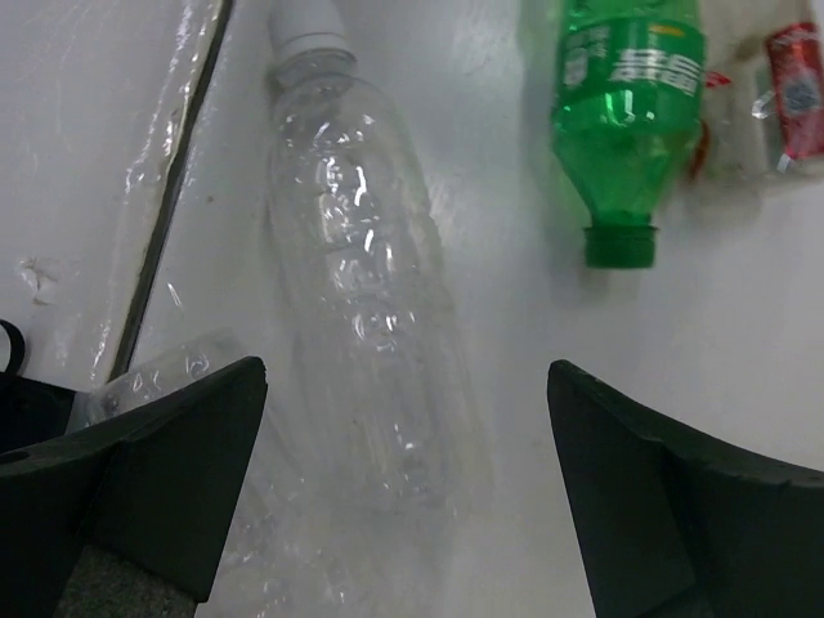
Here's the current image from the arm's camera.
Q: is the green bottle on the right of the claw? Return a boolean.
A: true
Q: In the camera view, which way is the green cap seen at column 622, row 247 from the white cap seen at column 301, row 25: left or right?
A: right
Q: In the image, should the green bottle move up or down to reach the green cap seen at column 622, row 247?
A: down
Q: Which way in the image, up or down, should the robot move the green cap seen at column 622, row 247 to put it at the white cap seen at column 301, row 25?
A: up
